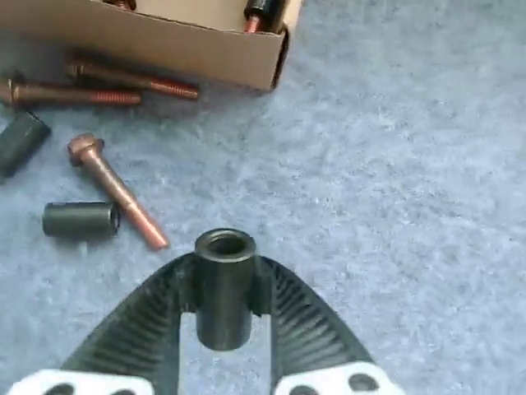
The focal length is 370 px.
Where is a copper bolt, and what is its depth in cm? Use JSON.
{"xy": [85, 148], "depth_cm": 19.4}
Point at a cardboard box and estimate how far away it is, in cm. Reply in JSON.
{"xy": [196, 37], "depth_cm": 17.7}
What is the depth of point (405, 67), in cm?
23.0
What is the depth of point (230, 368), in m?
0.19
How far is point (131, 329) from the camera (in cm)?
8.9
